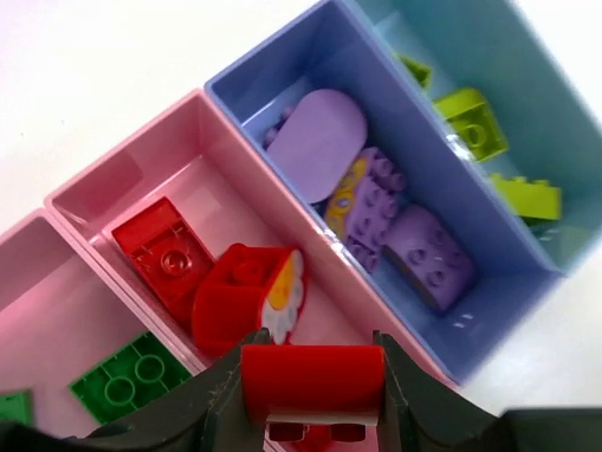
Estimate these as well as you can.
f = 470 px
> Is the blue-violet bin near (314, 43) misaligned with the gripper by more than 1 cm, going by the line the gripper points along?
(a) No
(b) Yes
(b)
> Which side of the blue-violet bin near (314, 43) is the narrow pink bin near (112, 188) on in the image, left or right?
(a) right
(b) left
(b)
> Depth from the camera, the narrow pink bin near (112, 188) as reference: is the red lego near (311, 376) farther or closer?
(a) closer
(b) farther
(a)
